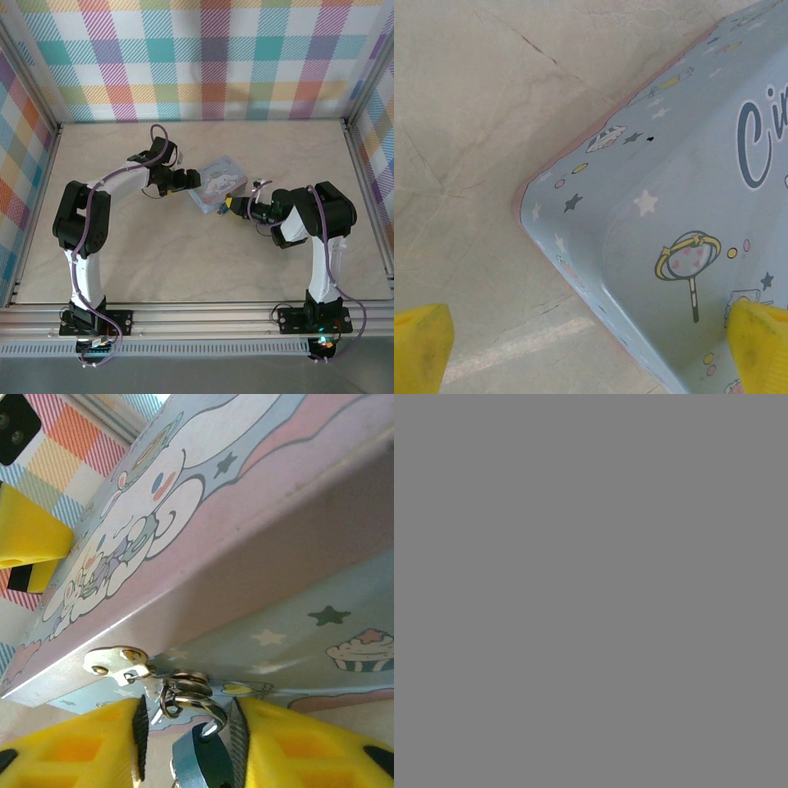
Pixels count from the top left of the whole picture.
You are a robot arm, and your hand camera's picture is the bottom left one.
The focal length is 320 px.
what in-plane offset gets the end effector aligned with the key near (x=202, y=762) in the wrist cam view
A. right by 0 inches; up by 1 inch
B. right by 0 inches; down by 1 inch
B
